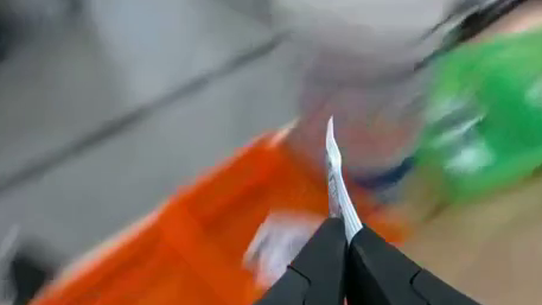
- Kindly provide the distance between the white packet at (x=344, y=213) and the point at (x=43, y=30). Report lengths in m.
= 2.80
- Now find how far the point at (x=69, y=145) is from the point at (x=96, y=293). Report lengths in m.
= 1.64
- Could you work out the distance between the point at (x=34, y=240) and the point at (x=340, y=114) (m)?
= 1.51
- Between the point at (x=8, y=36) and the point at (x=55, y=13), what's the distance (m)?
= 0.43
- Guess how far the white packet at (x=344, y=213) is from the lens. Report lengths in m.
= 0.11
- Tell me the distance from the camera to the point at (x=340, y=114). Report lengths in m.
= 0.26
